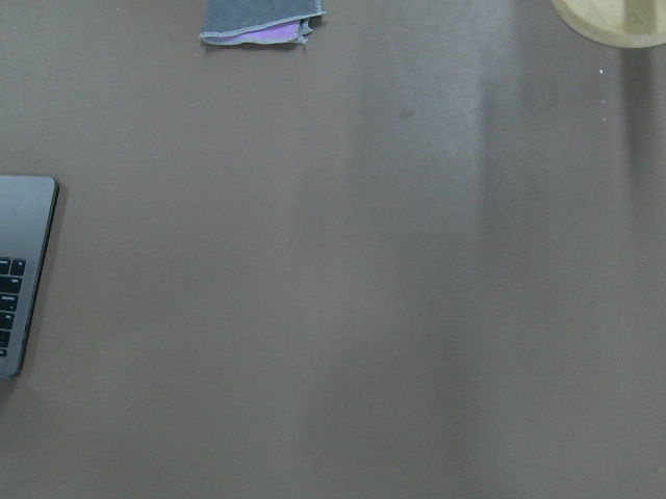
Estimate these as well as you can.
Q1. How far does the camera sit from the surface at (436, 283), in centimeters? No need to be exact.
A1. Around 42 cm.

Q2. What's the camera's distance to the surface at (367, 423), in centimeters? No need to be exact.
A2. Around 41 cm.

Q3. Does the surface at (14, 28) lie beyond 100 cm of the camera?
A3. No.

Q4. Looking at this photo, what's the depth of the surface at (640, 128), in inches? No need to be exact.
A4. Around 16 in.

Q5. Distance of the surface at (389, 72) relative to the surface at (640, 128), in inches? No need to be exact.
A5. Around 9 in.

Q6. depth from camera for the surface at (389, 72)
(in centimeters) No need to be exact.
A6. Around 47 cm.

